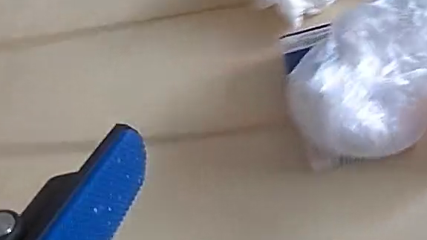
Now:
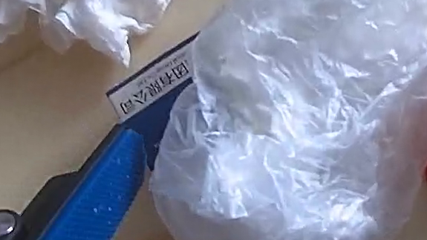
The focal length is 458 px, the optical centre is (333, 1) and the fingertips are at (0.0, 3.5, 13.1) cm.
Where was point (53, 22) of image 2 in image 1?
out of view
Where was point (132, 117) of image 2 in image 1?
[289, 52]
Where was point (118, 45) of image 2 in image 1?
[295, 15]
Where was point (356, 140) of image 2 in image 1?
[394, 87]
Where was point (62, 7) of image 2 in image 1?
out of view
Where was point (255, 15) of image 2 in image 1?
[369, 14]
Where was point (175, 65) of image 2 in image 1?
[323, 33]
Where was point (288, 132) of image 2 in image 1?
[363, 70]
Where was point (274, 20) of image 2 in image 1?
[377, 19]
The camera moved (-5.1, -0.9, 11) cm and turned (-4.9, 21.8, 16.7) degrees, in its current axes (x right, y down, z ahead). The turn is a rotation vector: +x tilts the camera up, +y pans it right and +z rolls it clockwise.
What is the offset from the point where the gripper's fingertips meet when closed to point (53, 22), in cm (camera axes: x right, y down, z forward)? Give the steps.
Match in image 1: out of view, so can't triangulate
Depth ≈ 14.7 cm
Right of the camera ≈ -10.4 cm
Down from the camera ≈ 0.8 cm
Offset = (right, down, depth) - fingertips = (-10.4, 0.8, 14.7) - (0.0, 3.5, 13.1) = (-10.4, -2.7, 1.6) cm
Between the fingers? no
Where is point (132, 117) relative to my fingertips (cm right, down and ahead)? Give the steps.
Match in image 1: (289, 52)
Lens distortion: too large to triangulate
Depth ≈ 13.7 cm
Right of the camera ≈ -6.6 cm
Down from the camera ≈ 3.8 cm
Offset = (right, down, depth) - fingertips = (-6.6, 3.8, 13.7) - (0.0, 3.5, 13.1) = (-6.6, 0.3, 0.6) cm
Between the fingers? no
